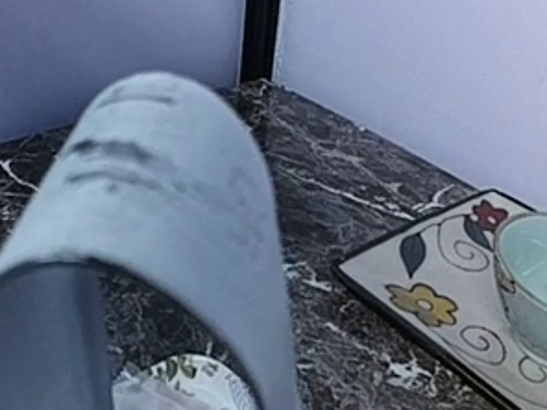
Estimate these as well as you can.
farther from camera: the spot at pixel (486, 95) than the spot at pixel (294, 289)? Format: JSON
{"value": true}
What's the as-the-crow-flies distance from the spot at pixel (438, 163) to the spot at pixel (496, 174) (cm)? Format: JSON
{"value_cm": 6.8}
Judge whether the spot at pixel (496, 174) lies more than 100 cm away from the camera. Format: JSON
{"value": false}
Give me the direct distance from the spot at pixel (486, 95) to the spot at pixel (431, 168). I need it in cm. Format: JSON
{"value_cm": 8.9}
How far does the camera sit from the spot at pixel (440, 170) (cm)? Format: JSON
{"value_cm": 60.0}
